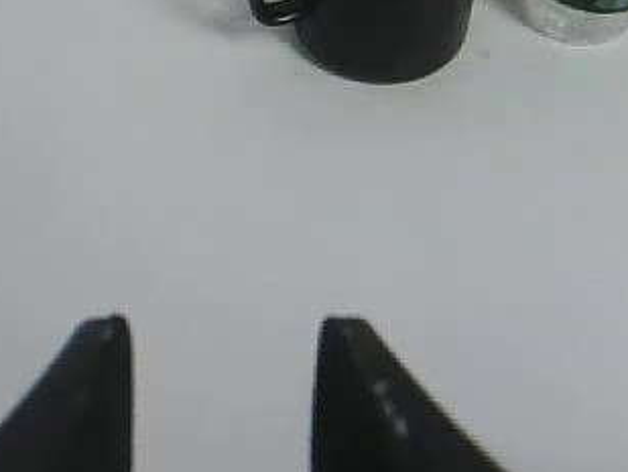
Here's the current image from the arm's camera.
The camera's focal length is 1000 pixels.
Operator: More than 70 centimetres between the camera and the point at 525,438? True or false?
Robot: false
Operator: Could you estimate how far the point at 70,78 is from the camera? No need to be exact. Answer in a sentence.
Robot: The point at 70,78 has a depth from the camera of 49 centimetres.
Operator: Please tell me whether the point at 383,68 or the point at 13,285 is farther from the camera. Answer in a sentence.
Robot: As for the point at 383,68 and the point at 13,285, the farther away is the point at 383,68.
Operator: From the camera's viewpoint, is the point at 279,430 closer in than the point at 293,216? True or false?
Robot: true
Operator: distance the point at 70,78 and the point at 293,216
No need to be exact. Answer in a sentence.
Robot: The distance from the point at 70,78 to the point at 293,216 is 14 centimetres.
